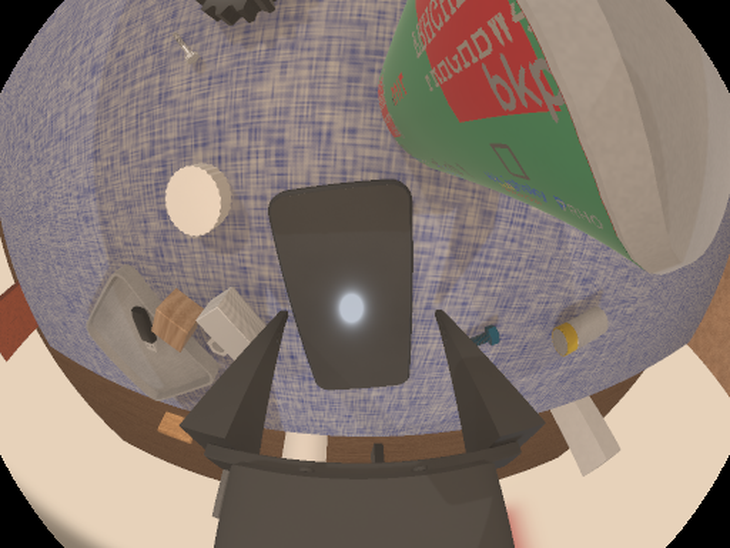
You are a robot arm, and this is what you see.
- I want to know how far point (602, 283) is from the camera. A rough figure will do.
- approximately 15 cm
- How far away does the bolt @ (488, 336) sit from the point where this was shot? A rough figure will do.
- approximately 15 cm
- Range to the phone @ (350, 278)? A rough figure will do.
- approximately 13 cm
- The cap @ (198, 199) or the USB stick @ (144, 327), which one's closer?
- the cap
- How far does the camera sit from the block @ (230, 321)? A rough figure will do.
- approximately 12 cm
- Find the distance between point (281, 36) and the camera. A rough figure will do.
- approximately 8 cm
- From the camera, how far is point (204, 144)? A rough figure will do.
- approximately 10 cm
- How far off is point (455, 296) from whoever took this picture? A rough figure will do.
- approximately 15 cm
